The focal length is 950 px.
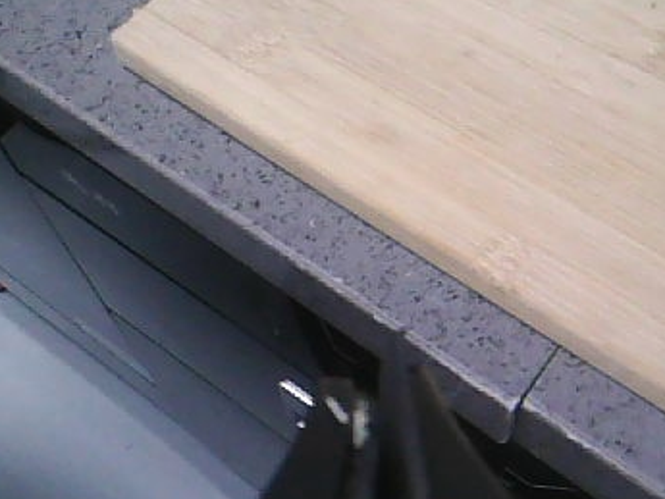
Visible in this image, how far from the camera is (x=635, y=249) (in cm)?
32.2

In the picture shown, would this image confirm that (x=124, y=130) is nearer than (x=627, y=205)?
No

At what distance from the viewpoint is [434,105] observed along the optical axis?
0.357 metres

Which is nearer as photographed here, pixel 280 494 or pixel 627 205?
pixel 280 494

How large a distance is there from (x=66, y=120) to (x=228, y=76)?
7.6cm

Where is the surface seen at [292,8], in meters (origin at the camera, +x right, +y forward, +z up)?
(-0.017, 0.386, 0.099)

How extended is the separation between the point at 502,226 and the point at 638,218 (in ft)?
0.155

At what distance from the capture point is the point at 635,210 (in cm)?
32.9

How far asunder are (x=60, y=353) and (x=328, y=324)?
3.093ft

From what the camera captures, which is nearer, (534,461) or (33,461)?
(534,461)

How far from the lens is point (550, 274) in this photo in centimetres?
32.0

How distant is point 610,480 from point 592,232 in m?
0.082

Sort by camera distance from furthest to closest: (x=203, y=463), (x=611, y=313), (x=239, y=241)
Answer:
(x=203, y=463) > (x=239, y=241) > (x=611, y=313)

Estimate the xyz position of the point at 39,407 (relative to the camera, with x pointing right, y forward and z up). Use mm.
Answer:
(-367, 1222, -197)

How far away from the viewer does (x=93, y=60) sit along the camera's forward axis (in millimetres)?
402

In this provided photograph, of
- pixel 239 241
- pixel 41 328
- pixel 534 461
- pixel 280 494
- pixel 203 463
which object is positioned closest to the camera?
pixel 280 494

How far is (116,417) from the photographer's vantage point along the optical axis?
1.203m

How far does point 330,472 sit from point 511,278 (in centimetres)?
23.8

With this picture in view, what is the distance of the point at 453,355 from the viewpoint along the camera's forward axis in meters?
0.326

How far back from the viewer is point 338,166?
34.7cm

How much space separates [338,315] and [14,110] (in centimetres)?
20.7

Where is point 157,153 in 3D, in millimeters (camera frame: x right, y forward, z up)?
(-69, 376, 38)

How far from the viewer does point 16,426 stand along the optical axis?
1212 mm
